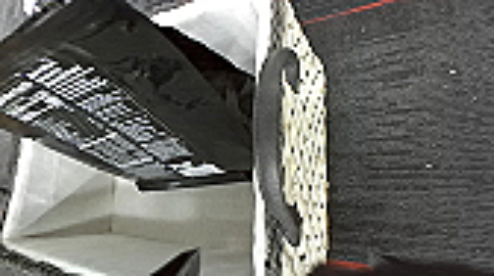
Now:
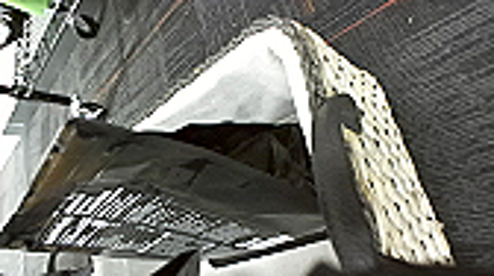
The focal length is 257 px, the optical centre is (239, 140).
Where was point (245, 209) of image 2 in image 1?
[191, 125]
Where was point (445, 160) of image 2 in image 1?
[348, 141]
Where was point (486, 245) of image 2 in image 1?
[351, 204]
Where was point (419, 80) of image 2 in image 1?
[351, 78]
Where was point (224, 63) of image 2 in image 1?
[208, 2]
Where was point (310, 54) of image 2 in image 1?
[280, 14]
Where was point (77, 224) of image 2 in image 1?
[31, 96]
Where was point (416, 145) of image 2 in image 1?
[333, 126]
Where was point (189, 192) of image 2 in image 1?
[151, 92]
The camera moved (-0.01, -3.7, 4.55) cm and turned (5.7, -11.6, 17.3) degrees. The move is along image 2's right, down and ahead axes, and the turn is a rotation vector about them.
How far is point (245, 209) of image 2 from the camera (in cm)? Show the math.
In image 1: (191, 125)
Lens distortion: small
With the camera's turn undone = (191, 125) rotated by (-5.7, 11.6, -17.3) degrees = (244, 157)
Disparity in y = 157 - 209 = -52 px
Pixels from centre = 157 - 140 = 17 px
Depth = (focal length * move down - pixels from centre * move ahead) / disparity = (257 * (-3.7) - 17 * 4.55) / (-52) = (-950.9 - 77.35) / (-52) = -1028.25 / (-52) = 19.8 cm
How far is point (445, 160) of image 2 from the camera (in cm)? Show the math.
In image 1: (348, 141)
Lens distortion: small
With the camera's turn undone = (348, 141) rotated by (-5.7, 11.6, -17.3) degrees = (414, 123)
Disparity in y = 123 - 160 = -37 px
Pixels from centre = 123 - 140 = -17 px
Depth = (focal length * move down - pixels from centre * move ahead) / disparity = (257 * (-3.7) - (-17) * 4.55) / (-37) = (-950.9 - (-77.35)) / (-37) = -873.55 / (-37) = 23.6 cm
